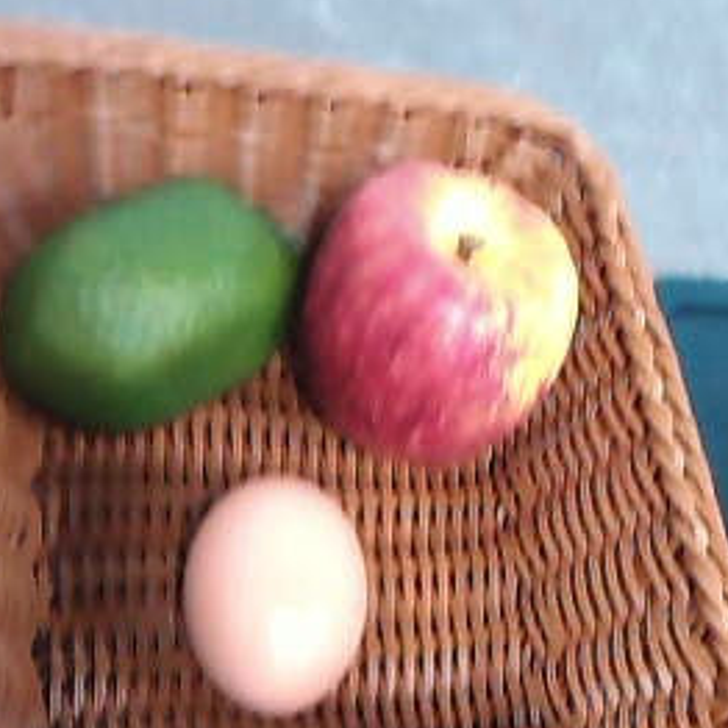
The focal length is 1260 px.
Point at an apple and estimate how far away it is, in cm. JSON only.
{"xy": [437, 318], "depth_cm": 30.5}
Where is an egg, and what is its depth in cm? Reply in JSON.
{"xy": [279, 573], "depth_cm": 29.1}
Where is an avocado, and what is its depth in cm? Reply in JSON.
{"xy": [148, 304], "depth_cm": 29.6}
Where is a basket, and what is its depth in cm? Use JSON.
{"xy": [557, 590], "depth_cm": 34.6}
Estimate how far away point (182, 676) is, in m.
0.312
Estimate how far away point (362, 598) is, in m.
0.305
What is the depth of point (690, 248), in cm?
45.4
